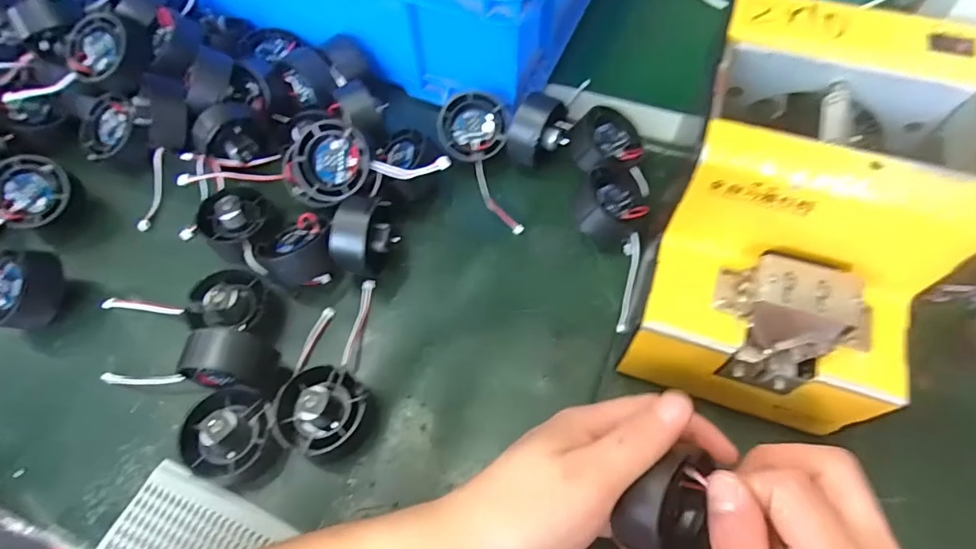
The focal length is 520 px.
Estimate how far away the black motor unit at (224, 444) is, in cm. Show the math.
Edges: (177, 448), (282, 448)
Real size: about 6.1 cm
Apparent size = 282 - 177 = 105 px
Depth = focal length * real size / apparent size = 520 * 6.1 / 105 = 30.2 cm
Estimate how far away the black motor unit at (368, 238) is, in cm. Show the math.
Edges: (360, 195), (360, 281)
Real size: about 5.9 cm
Apparent size = 281 - 195 = 86 px
Depth = focal length * real size / apparent size = 520 * 5.9 / 86 = 35.7 cm
